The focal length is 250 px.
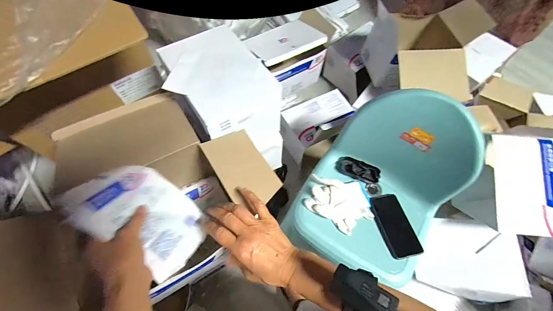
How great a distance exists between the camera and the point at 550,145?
24.96 inches

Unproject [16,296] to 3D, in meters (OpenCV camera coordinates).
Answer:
(-0.349, 0.189, 0.331)

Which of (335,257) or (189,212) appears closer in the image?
(189,212)

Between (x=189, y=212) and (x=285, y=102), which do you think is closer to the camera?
(x=189, y=212)

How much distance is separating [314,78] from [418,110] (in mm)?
507

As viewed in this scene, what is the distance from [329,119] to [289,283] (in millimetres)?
654

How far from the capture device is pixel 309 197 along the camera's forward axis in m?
0.652

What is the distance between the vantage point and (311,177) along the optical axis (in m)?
0.673

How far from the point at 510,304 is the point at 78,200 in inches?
43.21

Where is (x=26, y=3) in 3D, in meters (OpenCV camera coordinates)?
(-0.421, -0.256, 0.416)

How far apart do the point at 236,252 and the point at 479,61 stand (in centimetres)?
114.9

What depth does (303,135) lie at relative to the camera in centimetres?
85.9

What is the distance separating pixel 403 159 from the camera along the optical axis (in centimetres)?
63.9

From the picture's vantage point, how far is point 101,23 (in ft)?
1.478

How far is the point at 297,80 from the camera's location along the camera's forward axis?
941mm

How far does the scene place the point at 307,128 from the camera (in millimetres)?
877

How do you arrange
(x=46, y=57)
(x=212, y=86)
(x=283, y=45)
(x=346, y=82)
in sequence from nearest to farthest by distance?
1. (x=46, y=57)
2. (x=212, y=86)
3. (x=283, y=45)
4. (x=346, y=82)

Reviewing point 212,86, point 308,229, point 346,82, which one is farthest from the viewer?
point 346,82

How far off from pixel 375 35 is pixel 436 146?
52.2cm

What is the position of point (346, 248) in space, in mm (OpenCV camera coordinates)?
(168, 224, 595)

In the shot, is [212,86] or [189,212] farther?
[212,86]

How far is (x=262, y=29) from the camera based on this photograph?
3.595 feet

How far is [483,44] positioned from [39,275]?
1383 mm
